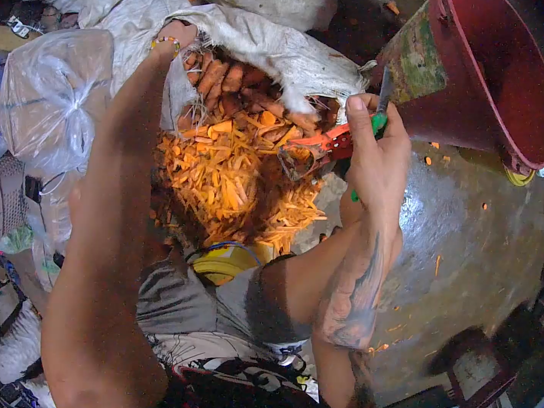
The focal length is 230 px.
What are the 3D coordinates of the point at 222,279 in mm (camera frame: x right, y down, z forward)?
(-120, 186, 548)

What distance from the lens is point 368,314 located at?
0.28 metres

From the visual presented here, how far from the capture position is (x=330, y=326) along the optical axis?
0.975ft

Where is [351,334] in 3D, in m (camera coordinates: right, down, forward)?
(0.121, 0.185, 0.287)

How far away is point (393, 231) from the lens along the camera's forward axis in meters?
0.23

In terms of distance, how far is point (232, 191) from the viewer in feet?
1.89

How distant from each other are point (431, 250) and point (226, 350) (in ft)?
2.94

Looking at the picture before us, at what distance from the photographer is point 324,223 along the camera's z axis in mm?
837

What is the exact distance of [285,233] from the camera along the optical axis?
2.537 feet

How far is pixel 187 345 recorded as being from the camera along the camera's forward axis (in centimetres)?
37.1

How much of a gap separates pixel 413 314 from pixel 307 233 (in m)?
0.72

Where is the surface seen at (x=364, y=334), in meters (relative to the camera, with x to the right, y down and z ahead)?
(0.144, 0.190, 0.290)

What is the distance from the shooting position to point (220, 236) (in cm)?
70.3

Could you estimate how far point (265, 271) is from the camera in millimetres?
488

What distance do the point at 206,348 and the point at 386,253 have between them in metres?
0.35

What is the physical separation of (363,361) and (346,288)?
0.13m
